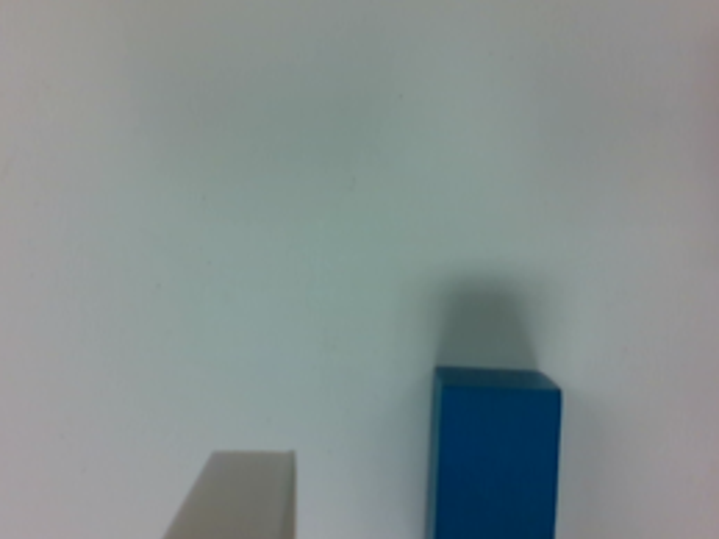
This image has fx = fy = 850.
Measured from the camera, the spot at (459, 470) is 204mm away.
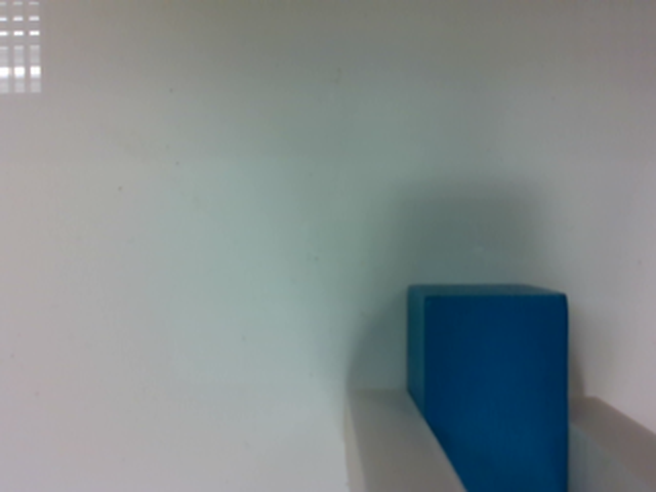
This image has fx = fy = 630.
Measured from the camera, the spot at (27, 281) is 416mm away.
